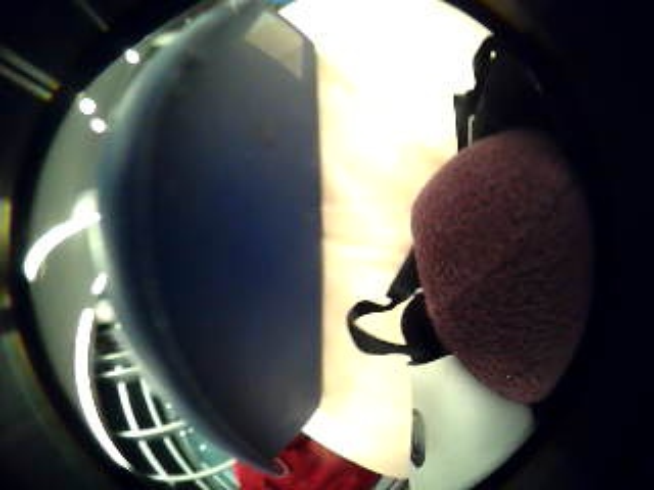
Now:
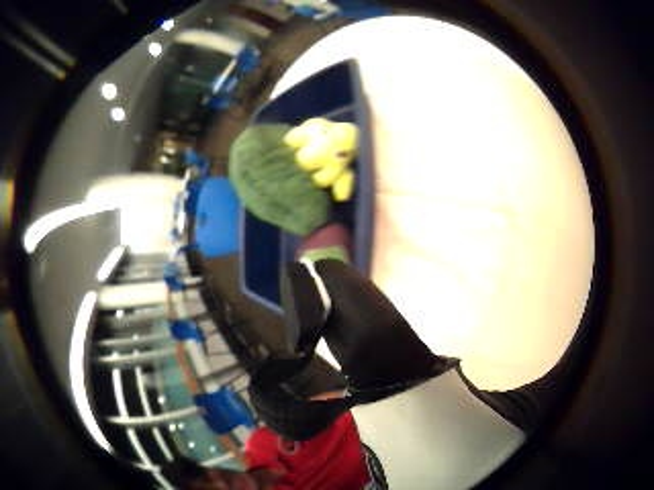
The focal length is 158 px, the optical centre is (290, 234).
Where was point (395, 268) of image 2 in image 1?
[366, 375]
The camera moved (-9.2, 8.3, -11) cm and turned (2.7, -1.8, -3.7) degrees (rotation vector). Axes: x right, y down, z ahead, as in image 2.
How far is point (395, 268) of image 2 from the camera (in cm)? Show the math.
In image 1: (366, 375)
Lens distortion: too large to triangulate
Depth ≈ 20.1 cm
